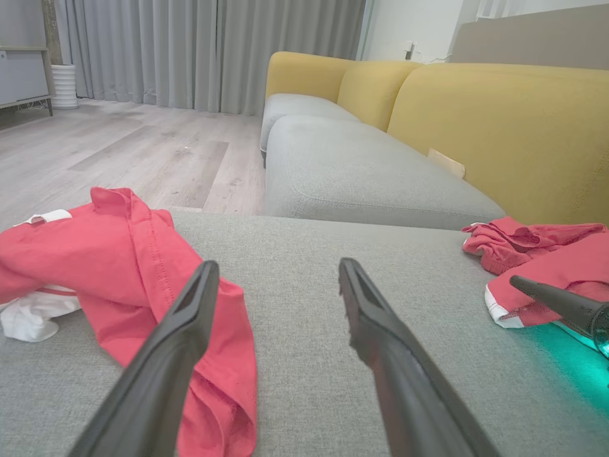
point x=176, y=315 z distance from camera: 7.6 cm
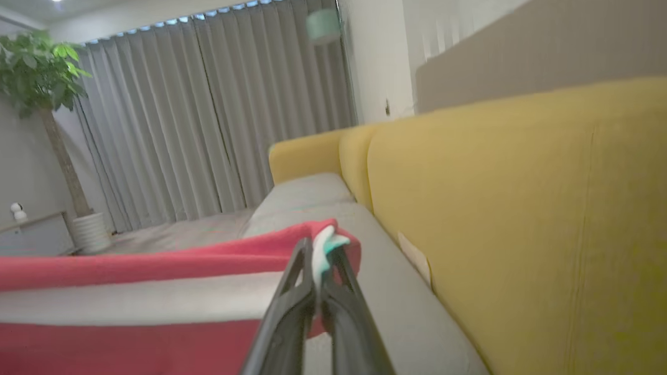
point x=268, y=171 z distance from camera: 353.3 cm
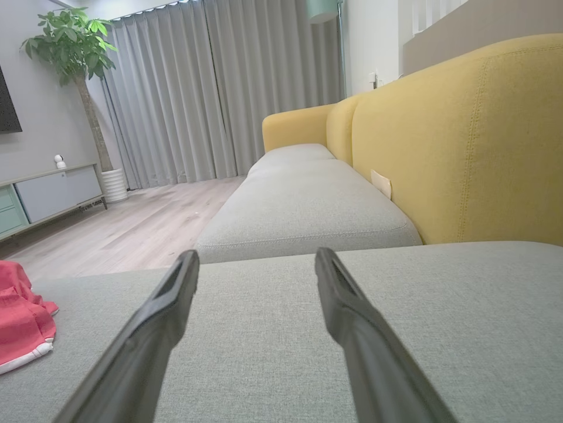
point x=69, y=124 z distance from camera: 301.0 cm
